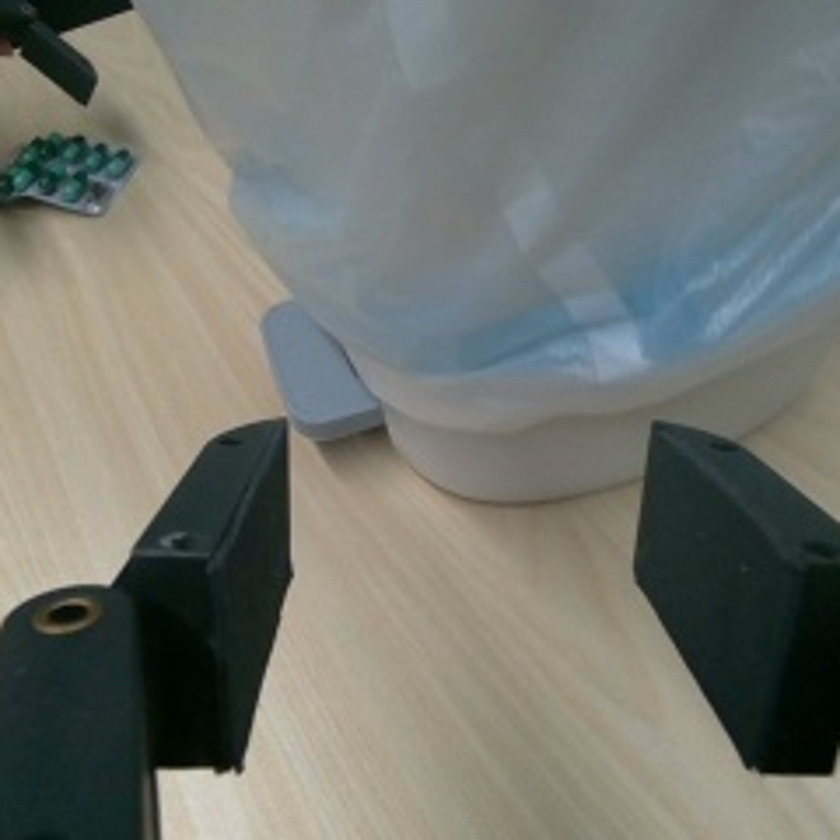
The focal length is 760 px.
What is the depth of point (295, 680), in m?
0.243
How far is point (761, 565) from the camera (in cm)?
7.5
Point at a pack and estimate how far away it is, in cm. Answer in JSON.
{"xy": [64, 173], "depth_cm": 41.6}
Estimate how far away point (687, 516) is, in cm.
9.1
